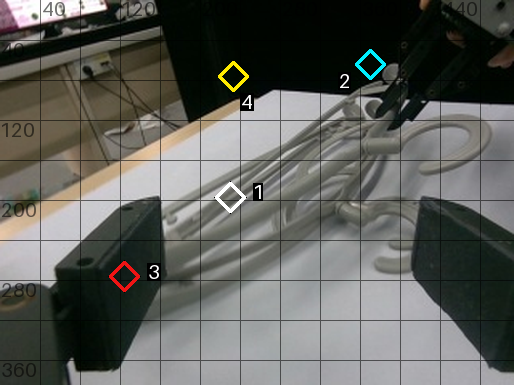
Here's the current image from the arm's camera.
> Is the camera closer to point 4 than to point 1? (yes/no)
No.
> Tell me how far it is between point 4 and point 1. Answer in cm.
122.0 centimetres.
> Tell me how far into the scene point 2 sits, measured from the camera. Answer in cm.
101.7 centimetres.
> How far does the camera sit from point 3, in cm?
7.5 centimetres.
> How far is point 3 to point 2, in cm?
108.3 centimetres.
